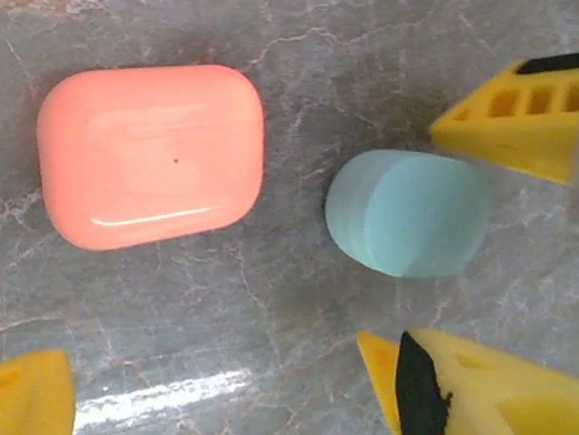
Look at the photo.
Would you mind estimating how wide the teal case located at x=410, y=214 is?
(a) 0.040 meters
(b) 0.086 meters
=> a
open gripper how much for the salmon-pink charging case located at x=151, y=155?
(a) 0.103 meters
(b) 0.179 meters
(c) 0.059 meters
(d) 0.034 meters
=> c
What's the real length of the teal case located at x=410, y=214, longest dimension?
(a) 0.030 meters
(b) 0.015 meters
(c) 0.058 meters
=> c
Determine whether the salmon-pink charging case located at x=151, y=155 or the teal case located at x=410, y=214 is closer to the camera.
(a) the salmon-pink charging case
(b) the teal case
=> a
